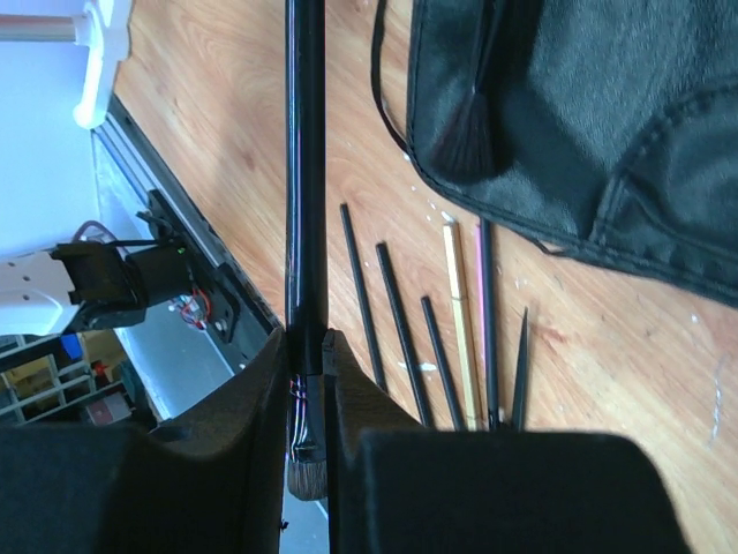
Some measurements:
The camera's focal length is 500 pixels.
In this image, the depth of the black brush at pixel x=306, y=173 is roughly 12 cm.
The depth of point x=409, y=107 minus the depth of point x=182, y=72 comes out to -18 cm.
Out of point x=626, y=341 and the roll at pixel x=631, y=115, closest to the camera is the roll at pixel x=631, y=115.
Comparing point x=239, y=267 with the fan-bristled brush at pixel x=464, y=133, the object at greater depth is point x=239, y=267.
